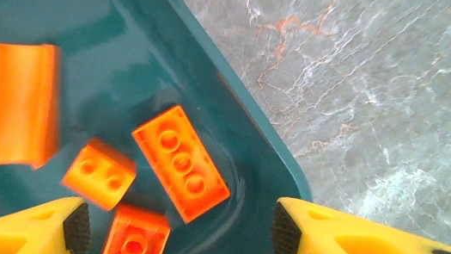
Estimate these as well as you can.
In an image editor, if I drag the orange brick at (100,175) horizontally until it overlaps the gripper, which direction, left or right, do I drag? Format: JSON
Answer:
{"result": "right"}
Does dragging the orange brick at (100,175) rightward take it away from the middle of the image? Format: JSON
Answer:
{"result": "no"}
